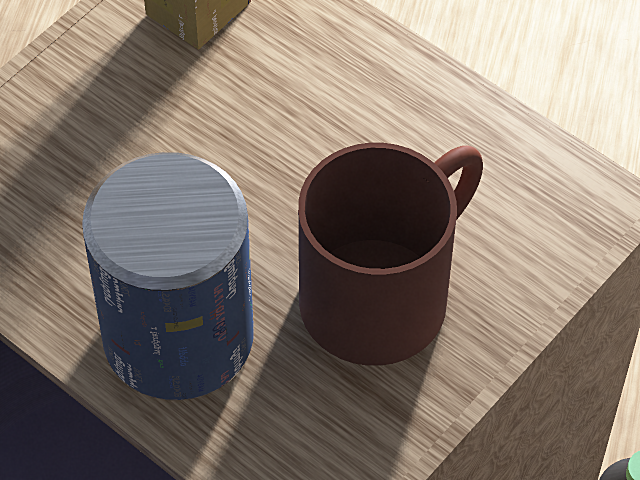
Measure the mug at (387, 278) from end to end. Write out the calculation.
True size ≈ 11.0 cm
Opposite edges: (385, 364), (391, 144)
Apparent size = sqrt((391 - 385)^2 + (364 - 144)^2) = 220 px
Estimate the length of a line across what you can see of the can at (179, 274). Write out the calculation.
True size ≈ 7.2 cm
Opposite edges: (93, 289), (249, 263)
Apparent size = sqrt((249 - 93)^2 + (289 - 263)^2) = 158 px
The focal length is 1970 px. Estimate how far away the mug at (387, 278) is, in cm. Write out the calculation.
Distance = focal length * true size / apparent size = 1970 * 11.0 / 220 = 98.5 cm
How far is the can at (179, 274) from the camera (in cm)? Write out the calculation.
Distance = focal length * true size / apparent size = 1970 * 7.2 / 158 = 89.8 cm
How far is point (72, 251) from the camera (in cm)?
99.9
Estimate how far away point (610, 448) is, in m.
1.62
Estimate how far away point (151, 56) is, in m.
1.07
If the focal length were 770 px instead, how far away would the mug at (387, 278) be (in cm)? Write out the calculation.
Distance = focal length * true size / apparent size = 770 * 11.0 / 220 = 38.5 cm
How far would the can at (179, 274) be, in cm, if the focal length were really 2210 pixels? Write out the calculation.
Distance = focal length * true size / apparent size = 2210 * 7.2 / 158 = 100.7 cm
